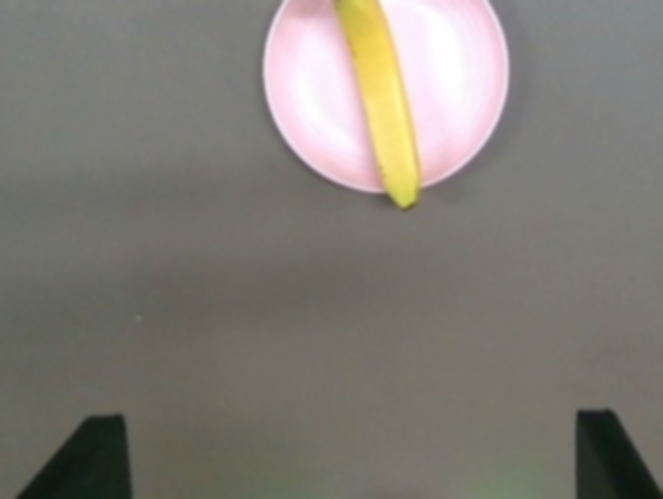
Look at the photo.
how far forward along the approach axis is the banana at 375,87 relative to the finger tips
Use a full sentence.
For the fingertips to be even with the banana at 375,87, the arm must advance 43.4 centimetres.
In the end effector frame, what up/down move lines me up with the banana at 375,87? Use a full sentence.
Looking through the wrist camera, the vertical separation between the gripper's forward line and the banana at 375,87 is 5.7 centimetres up.
